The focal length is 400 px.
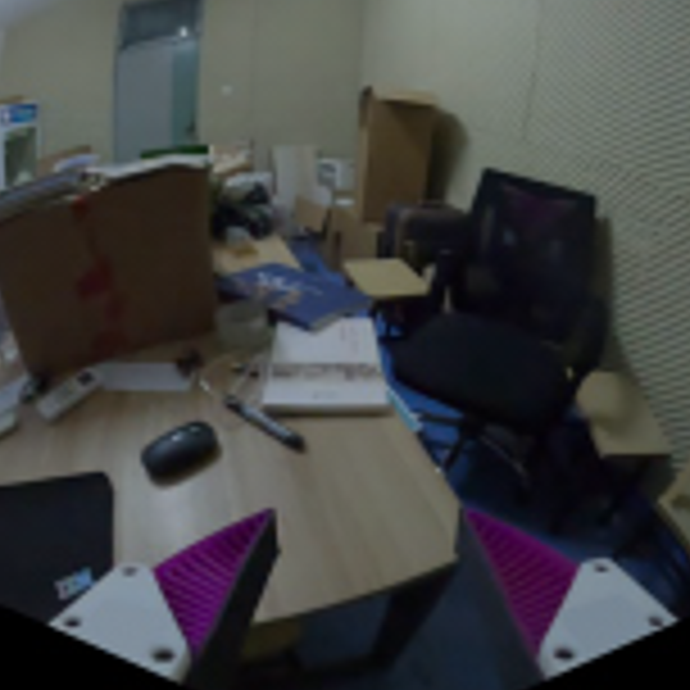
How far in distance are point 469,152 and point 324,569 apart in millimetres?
2131

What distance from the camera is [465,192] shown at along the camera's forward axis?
79.24 inches

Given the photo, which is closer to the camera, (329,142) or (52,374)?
(52,374)

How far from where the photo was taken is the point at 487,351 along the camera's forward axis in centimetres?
114.2

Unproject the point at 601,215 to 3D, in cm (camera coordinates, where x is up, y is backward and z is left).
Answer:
(48.7, -117.4, -92.9)

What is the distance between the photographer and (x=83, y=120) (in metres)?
2.721

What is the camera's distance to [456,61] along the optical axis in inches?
71.49

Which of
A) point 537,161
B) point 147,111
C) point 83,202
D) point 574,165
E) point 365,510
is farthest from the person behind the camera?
point 147,111

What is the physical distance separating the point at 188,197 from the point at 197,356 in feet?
0.860

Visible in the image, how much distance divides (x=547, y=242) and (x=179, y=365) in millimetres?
1216

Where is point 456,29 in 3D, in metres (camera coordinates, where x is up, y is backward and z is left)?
(1.900, -1.719, -0.635)

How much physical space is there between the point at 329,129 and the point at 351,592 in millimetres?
3953

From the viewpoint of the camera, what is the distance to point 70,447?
0.452m

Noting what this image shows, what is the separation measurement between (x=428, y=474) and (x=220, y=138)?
146.55 inches

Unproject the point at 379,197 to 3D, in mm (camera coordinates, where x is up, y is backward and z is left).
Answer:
(842, -2152, -188)

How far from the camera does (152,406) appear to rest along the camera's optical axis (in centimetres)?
54.2

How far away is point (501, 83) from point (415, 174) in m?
0.748

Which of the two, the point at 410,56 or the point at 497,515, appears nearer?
the point at 497,515

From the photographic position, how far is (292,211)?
3232 mm

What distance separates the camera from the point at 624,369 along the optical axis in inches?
45.41

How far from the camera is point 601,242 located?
3.936 feet

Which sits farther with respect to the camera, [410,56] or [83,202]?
[410,56]

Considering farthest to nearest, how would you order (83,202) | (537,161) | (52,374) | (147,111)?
(147,111)
(537,161)
(52,374)
(83,202)
